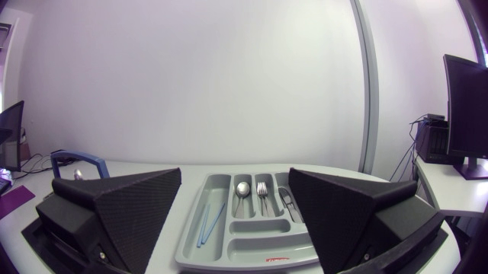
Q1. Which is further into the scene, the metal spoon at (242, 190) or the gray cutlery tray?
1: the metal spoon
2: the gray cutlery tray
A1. 1

